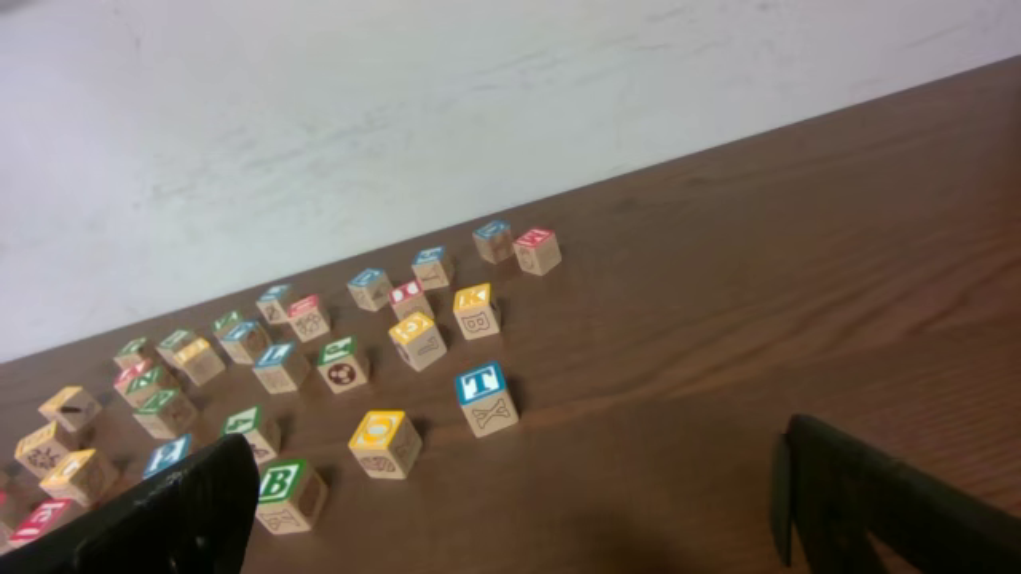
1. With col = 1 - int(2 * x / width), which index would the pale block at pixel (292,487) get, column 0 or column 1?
column 1
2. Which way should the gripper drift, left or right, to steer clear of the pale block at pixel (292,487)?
right
